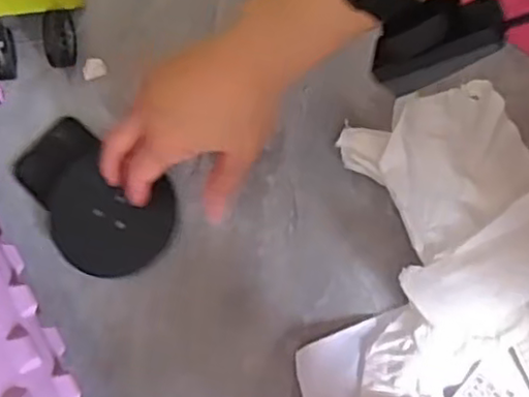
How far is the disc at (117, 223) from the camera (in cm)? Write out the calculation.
Endpoints: (46, 216), (178, 216)
Physical size ≈ 9.5 cm
Size in pixels = 178 − 46 = 132 px
Focal length ≈ 700 px
Distance from the camera = focal length × physical size ÷ size in pixels = 700 × 9.5 ÷ 132 = 50.4 cm
